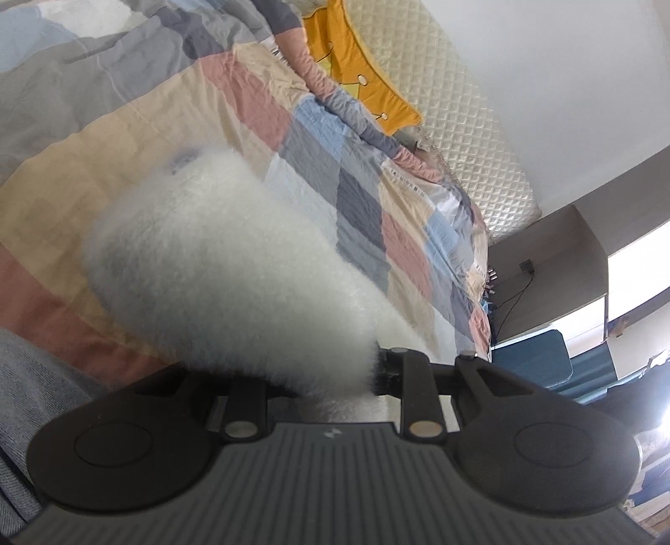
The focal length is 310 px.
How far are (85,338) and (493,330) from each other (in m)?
2.154

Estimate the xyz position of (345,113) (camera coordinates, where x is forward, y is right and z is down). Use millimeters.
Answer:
(909, 31, -462)

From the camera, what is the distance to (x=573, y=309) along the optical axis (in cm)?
156.4

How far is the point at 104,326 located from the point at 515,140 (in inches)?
72.15

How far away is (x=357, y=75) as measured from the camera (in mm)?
1070

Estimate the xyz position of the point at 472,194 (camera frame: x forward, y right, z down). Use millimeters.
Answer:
(1576, 740, -365)

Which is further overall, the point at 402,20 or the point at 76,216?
the point at 402,20

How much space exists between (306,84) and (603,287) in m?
2.015

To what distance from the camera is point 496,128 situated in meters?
1.311

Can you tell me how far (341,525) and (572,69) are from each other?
1924mm

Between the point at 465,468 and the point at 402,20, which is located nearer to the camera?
the point at 465,468

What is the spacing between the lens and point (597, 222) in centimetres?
135.5

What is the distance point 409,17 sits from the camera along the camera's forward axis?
3.325 feet

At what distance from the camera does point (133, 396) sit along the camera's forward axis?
64 mm

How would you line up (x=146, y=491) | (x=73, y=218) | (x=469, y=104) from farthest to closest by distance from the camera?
1. (x=469, y=104)
2. (x=73, y=218)
3. (x=146, y=491)

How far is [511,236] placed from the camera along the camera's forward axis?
179.8 centimetres

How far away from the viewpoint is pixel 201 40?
19.29 inches

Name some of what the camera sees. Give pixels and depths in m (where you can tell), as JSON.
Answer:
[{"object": "blue chair", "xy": [539, 356], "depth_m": 1.590}, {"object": "patchwork quilt", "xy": [235, 105], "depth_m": 0.526}, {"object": "cream quilted headboard", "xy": [468, 118], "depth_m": 1.291}, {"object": "white fluffy fleece garment", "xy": [235, 268]}, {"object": "orange cushion", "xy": [359, 76], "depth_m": 1.074}]
